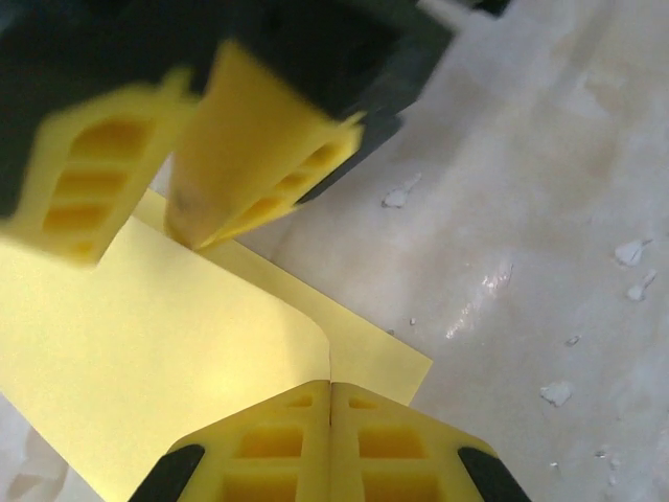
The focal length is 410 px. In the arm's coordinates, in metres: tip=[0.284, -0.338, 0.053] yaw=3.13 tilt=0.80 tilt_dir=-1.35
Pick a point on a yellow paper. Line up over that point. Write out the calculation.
Yellow paper: pixel (370, 360)
Where the gripper would land: (359, 401)
Offset right in the image ≈ 0.005 m
Offset up in the image ≈ 0.012 m
Image right, in the arm's axes = (cos(yaw), sin(yaw)) = (cos(3.13), sin(3.13)) = (-1.000, 0.012)
Image up, in the arm's axes = (-sin(yaw), cos(yaw)) = (-0.012, -1.000)
Move = offset right · image right + offset up · image up = 0.005 · (-1.000, 0.012) + 0.012 · (-0.012, -1.000) = (-0.005, -0.012) m
Goal = tip + move = (0.284, -0.338) + (-0.005, -0.012) = (0.279, -0.350) m
Distance to move = √((-0.005)² + (-0.012)²) = 0.013 m
Lined up already (within 0.02 m)? 0.013 < 0.02, so yes
